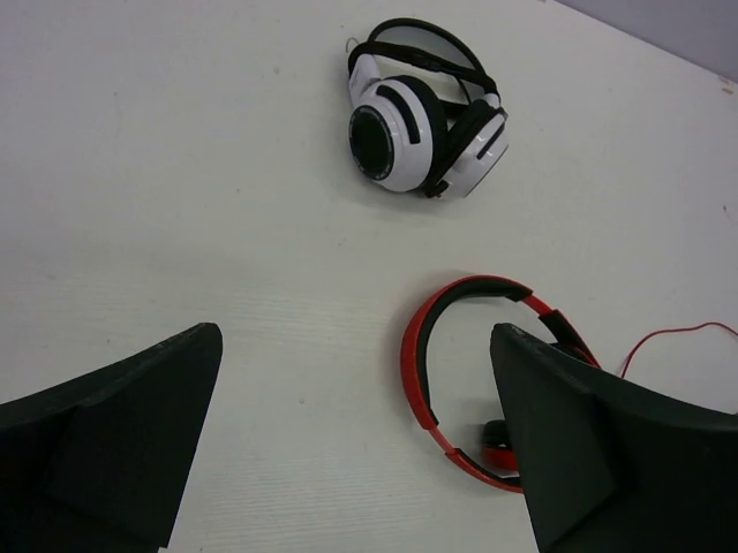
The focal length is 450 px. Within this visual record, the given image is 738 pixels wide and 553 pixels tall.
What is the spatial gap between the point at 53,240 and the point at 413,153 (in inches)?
11.19

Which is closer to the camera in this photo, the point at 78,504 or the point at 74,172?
the point at 78,504

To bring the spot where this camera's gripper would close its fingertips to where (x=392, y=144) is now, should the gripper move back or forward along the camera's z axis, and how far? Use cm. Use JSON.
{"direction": "forward", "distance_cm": 22.0}

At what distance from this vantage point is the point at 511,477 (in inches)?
16.17

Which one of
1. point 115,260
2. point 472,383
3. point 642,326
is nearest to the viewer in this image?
point 115,260

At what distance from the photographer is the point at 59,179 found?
0.342 m

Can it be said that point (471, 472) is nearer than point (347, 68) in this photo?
Yes

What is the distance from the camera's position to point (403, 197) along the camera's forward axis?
0.454 m

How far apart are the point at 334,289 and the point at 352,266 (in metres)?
0.028

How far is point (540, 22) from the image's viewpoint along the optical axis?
593mm

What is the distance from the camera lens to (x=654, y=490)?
6.4 cm

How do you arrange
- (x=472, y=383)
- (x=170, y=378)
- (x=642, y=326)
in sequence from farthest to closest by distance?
(x=642, y=326) → (x=472, y=383) → (x=170, y=378)

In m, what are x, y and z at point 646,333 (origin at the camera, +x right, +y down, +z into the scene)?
(0.335, 0.063, 0.546)

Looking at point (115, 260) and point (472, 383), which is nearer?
point (115, 260)

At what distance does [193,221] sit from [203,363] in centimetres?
26.7

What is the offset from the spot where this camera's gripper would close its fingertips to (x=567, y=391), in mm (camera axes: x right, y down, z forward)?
(46, 6, -58)

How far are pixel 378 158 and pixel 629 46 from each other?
0.519m

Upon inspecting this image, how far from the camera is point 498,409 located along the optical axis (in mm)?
445

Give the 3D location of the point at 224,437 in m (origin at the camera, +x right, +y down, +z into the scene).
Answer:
(-0.115, 0.121, 0.349)

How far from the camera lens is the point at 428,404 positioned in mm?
384

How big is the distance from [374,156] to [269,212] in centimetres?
10.5

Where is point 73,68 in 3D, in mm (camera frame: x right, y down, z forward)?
(-243, -174, 361)

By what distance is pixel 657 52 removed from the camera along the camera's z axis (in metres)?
0.685

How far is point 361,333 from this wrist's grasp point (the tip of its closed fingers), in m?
0.261

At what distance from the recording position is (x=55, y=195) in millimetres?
338

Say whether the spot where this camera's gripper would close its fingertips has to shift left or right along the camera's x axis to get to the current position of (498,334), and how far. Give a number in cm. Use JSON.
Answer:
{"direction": "right", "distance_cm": 4.6}

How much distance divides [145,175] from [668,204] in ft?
2.113
